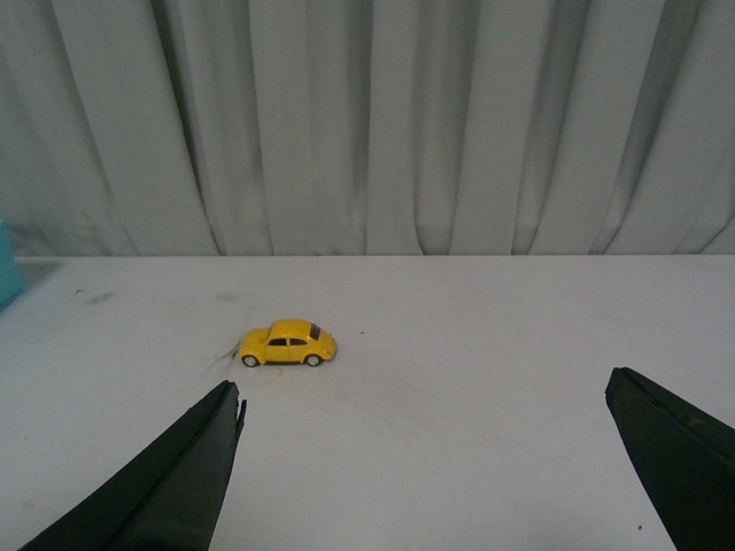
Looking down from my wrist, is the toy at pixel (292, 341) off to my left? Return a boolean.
true

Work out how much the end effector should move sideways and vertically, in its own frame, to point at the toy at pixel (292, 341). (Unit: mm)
85 left, 212 down

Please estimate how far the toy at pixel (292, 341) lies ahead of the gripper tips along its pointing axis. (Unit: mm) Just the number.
290

